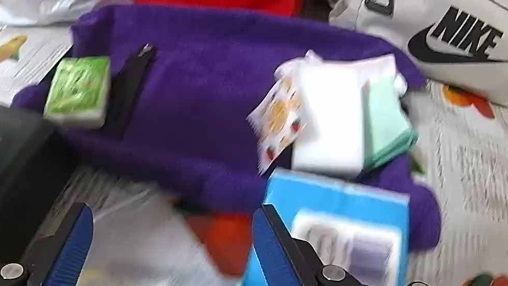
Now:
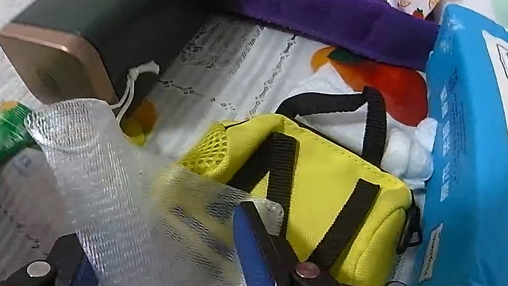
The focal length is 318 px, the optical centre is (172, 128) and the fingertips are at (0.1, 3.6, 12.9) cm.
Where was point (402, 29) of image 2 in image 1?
[233, 190]
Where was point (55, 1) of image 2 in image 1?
out of view
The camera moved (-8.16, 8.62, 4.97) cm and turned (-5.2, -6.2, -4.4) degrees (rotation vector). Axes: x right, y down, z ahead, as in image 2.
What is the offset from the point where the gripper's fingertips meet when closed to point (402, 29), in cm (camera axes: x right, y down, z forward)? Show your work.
Match in image 1: (233, 190)
Lens distortion: too large to triangulate
Depth ≈ 15.0 cm
Right of the camera ≈ 14.1 cm
Down from the camera ≈ -6.1 cm
Offset = (right, down, depth) - fingertips = (14.1, -6.1, 15.0) - (0.1, 3.6, 12.9) = (14.0, -9.7, 2.1) cm
Between the fingers? no
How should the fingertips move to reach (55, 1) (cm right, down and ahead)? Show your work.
Match in image 1: out of view, so can't triangulate
Depth ≈ 16.1 cm
Right of the camera ≈ -6.7 cm
Down from the camera ≈ -7.2 cm
Offset = (right, down, depth) - fingertips = (-6.7, -7.2, 16.1) - (0.1, 3.6, 12.9) = (-6.8, -10.8, 3.2) cm
Between the fingers? no
